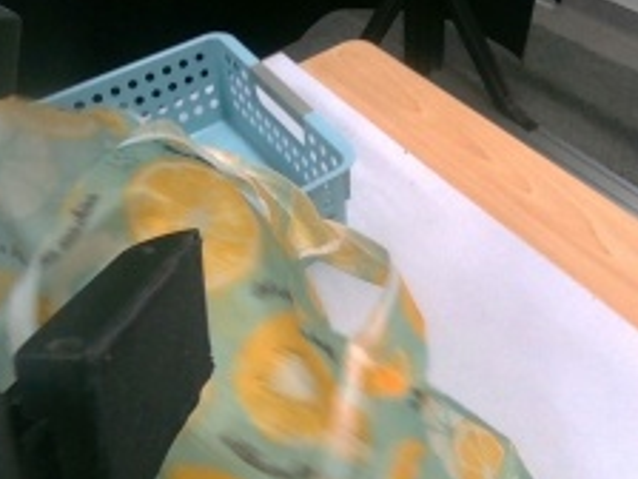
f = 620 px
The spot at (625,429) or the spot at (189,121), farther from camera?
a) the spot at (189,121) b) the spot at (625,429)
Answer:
a
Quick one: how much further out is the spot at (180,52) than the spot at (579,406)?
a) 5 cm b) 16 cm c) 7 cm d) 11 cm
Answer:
b
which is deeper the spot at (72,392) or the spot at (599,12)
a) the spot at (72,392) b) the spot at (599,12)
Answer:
b
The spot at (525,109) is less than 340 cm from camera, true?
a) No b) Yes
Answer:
b
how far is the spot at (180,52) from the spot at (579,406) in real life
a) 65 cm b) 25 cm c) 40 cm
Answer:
c
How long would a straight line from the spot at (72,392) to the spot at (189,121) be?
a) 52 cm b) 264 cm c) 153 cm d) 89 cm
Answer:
a
